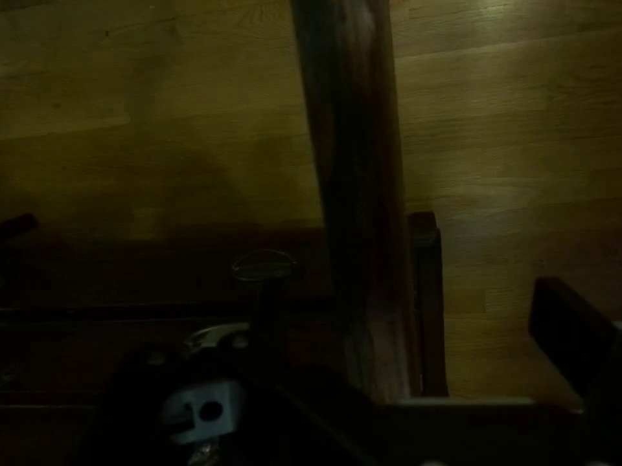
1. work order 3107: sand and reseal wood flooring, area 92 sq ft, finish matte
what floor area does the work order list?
the work order lists 92 sq ft.
2. How far off is the surface at (93, 40) from whoever took this picture, in centimetres? Roughly is fine.
About 91cm
3. how far behind the surface at (356, 150), depth-wise, is the surface at (25, 235), in centimetres? Roughly is fine.
About 100cm
4. What is the depth value of the spot @ (359, 149), in centimetres? Roughly is fine.
About 12cm
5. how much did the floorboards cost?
can't tell from a photo
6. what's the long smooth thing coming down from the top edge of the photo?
it looks like a thick wooden post or beam.
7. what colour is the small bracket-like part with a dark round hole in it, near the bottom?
pale grey
